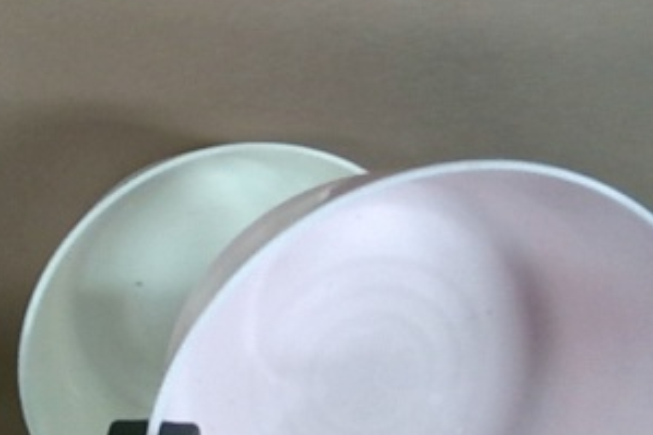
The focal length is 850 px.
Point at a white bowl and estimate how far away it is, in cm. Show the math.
Location: (114, 287)
Opposite edges: (27, 423), (266, 142)
Size in pixels = √((266 - 27)² + (423 - 142)²) = 369 px
True size ≈ 9.7 cm
Distance = focal length · true size / size in pixels = 850 · 9.7 / 369 = 22.3 cm
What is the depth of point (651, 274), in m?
0.16
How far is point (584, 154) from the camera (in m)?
0.28
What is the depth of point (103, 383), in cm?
23.8
